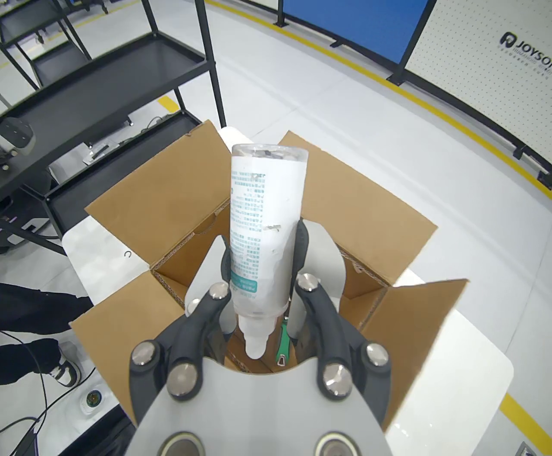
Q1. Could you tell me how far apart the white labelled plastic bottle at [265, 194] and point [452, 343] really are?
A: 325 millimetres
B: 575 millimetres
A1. B

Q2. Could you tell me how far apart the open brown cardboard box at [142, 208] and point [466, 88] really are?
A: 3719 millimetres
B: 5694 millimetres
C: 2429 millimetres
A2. C

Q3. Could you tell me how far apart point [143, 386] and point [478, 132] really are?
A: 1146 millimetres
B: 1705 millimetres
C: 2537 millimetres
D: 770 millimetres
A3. C

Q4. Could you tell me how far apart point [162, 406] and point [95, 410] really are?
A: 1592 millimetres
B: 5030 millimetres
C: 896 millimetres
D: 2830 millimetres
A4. C

